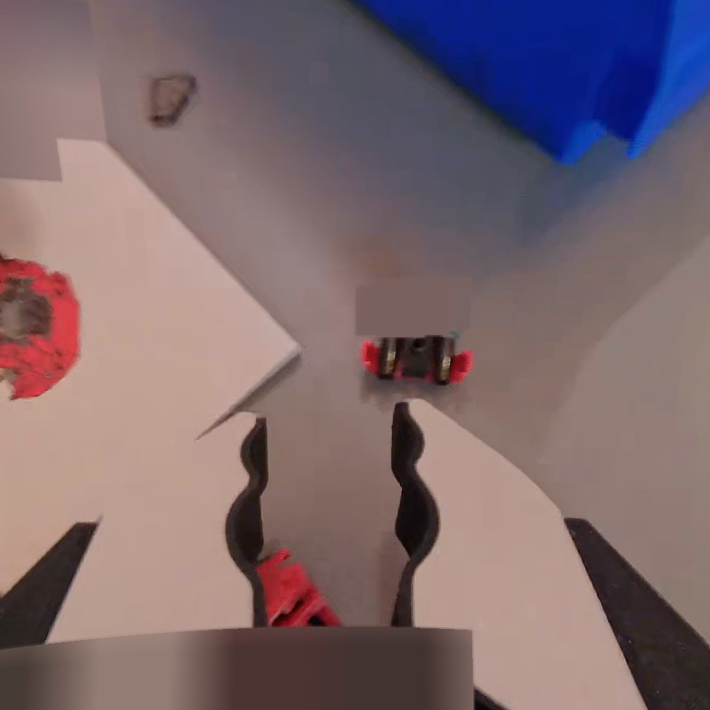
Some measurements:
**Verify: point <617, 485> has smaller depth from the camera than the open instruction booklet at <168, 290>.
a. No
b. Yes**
b

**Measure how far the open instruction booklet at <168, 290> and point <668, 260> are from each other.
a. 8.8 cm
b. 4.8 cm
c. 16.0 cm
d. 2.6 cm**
c

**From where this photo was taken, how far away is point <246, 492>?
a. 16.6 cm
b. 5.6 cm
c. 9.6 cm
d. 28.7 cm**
c

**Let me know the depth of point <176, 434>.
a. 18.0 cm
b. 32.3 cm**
a

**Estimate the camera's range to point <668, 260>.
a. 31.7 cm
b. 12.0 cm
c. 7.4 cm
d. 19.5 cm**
d

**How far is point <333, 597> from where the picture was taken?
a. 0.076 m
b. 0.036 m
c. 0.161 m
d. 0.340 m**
c

